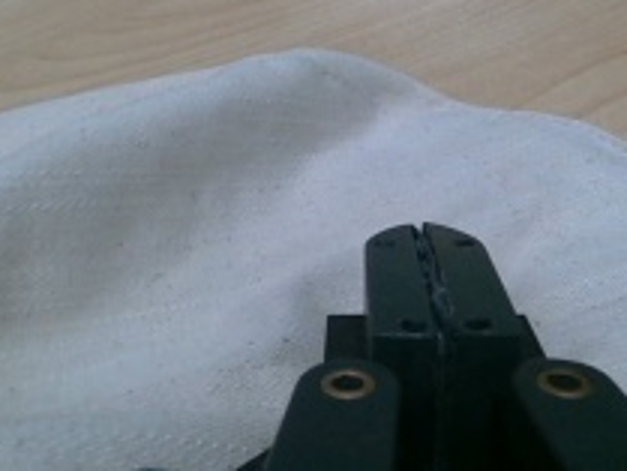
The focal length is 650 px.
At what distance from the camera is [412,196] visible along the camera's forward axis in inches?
6.87

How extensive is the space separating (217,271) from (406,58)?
0.091m

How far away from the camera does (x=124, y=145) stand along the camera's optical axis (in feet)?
0.549

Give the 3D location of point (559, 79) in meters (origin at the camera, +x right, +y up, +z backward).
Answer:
(0.075, 0.047, -0.194)

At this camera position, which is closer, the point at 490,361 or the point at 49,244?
the point at 490,361

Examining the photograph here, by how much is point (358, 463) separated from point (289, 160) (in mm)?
128

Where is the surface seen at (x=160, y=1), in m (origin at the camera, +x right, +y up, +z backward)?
(-0.052, 0.080, -0.225)

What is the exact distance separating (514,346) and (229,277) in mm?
101

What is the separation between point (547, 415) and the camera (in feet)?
0.215

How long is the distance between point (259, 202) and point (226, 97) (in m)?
0.029

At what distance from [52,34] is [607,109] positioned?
0.180 metres

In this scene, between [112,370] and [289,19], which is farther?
[289,19]

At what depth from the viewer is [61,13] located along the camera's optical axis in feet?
0.745

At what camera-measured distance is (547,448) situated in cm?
6.1

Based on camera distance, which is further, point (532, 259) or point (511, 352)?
point (532, 259)

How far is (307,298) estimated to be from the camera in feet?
0.532

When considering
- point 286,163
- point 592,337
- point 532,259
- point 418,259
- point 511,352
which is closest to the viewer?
point 511,352

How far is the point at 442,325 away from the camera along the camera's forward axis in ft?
0.279

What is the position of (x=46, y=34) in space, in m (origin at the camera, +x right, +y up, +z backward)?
(-0.089, 0.067, -0.223)

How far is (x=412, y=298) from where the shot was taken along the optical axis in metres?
0.090

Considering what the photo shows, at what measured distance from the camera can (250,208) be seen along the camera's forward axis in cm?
17.7

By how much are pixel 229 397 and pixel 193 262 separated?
0.044 metres

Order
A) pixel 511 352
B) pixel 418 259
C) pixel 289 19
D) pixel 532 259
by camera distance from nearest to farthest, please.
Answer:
pixel 511 352, pixel 418 259, pixel 532 259, pixel 289 19
